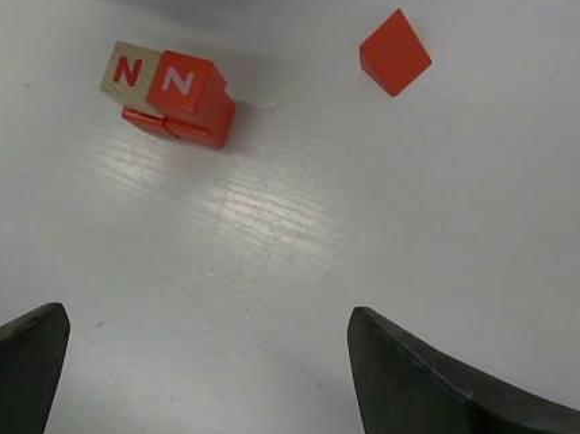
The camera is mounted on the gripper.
The Euclidean distance from the gripper fingertips to the tan block near (127, 79) is 0.185 m.
By my estimate, the red block near (395, 57) is 0.296 m from the camera.
To center on the red block near (395, 57), the arm must translate right.
